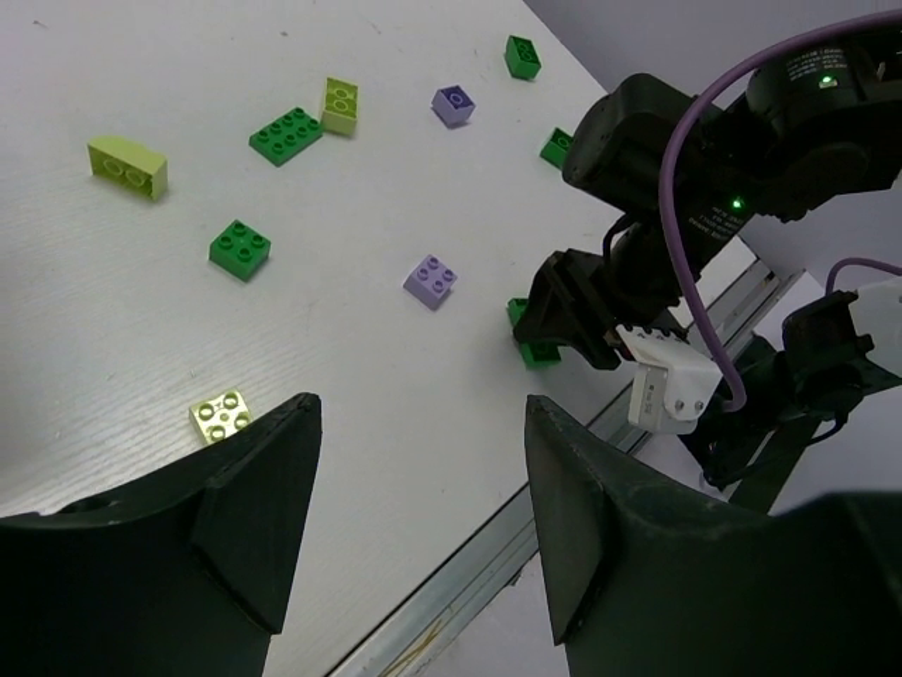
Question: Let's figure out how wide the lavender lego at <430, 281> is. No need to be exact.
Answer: roughly 3 cm

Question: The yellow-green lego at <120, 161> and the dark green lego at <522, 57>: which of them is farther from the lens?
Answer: the dark green lego

